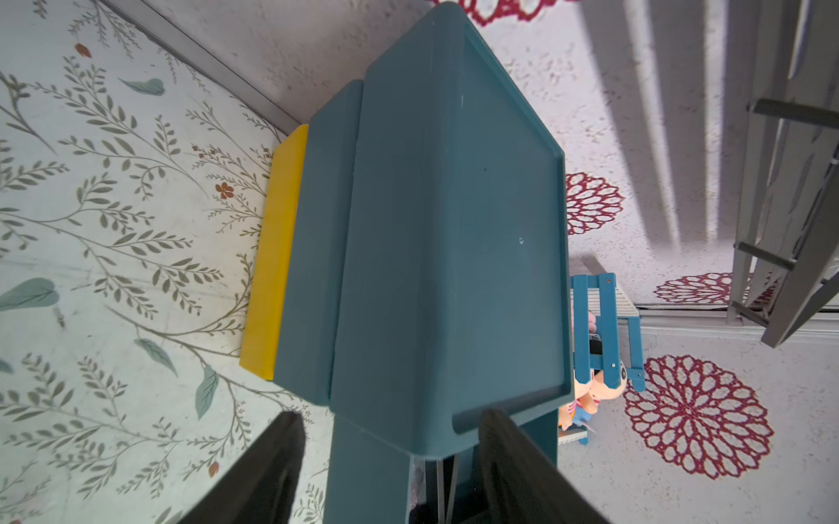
Measure the sideways offset of the yellow slab from the jaws. (Unit: mm) Leave out the unit. Positive means right. -107
how far forward must the claw go to be level with the yellow slab
(Unit: mm) Leave out the unit. 105
